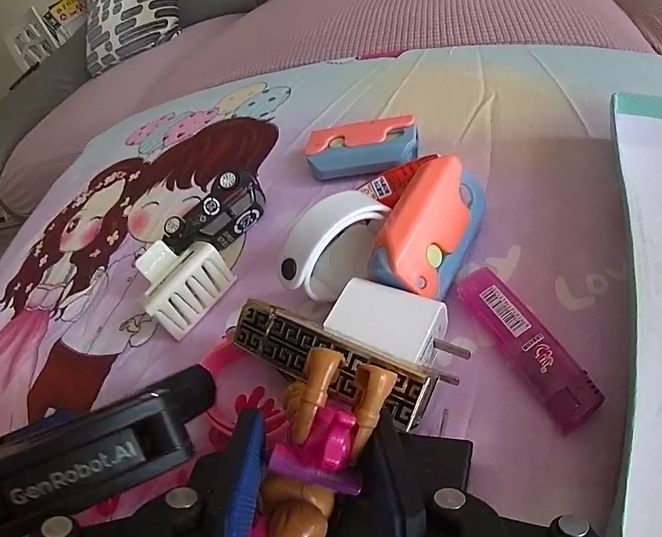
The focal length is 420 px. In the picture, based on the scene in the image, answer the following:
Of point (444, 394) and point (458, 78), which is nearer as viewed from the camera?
point (444, 394)

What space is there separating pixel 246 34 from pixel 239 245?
52.1 cm

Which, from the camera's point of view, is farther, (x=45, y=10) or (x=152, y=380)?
(x=45, y=10)

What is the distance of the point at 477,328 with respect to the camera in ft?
0.554

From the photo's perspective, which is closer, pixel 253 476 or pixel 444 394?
pixel 253 476

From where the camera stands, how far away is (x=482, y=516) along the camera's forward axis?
6.8 centimetres

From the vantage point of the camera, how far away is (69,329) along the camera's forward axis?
0.882 feet

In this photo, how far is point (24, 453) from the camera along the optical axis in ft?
0.227

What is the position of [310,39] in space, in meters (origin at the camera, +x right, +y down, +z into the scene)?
(-0.022, -0.294, 0.479)

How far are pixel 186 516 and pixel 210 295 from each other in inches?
6.62

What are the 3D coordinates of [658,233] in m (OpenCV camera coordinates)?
(0.156, -0.021, 0.155)

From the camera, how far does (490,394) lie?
14.8 cm

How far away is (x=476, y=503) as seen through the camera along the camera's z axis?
0.237 ft

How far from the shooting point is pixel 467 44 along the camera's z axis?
365 mm

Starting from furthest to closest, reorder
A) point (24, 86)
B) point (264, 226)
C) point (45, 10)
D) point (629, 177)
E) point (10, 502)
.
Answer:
point (45, 10) > point (24, 86) > point (264, 226) > point (629, 177) > point (10, 502)

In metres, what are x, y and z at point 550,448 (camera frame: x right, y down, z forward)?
(0.081, 0.063, 0.126)

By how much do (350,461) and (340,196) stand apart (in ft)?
0.385

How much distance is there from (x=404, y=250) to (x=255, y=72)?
409 millimetres

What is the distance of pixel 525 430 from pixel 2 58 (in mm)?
2427

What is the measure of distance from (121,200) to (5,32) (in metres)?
1.984

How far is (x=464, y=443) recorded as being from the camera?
0.119m

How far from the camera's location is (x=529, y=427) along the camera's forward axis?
0.134 m

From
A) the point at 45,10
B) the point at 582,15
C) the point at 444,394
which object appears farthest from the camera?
the point at 45,10
